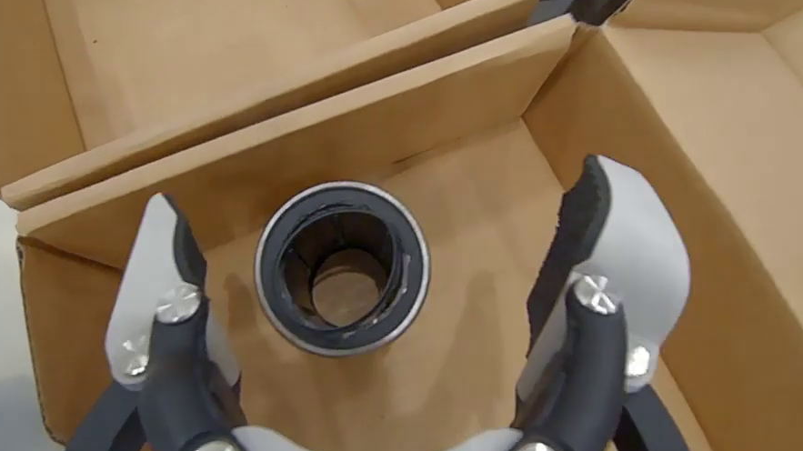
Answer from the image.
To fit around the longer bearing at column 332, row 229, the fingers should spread 2 inches.
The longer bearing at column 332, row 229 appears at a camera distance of 6 inches.
